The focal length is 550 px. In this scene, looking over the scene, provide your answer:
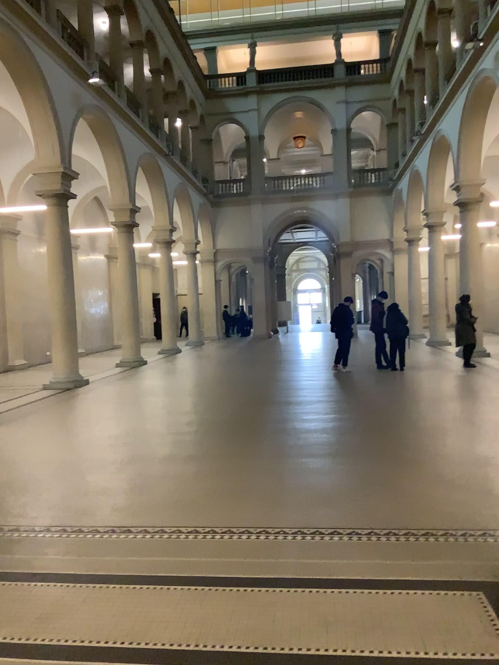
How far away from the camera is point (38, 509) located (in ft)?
14.0

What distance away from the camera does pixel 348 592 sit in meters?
3.00

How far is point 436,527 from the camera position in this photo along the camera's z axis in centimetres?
372

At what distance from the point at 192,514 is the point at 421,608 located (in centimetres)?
188

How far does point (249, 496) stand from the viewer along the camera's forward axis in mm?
4477

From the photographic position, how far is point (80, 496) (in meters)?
4.51

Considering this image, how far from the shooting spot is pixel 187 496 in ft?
14.8

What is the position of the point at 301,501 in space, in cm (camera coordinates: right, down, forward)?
(42, 138, 433)

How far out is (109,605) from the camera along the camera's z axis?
116 inches

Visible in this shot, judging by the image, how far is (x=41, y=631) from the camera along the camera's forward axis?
2719 mm

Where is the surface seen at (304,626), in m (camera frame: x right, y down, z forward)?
(0.27, 1.46, 2.67)

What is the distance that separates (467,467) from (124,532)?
2911 millimetres

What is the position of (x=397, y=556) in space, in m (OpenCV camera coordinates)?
(0.91, 1.41, 3.38)

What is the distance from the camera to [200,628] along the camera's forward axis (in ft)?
8.79
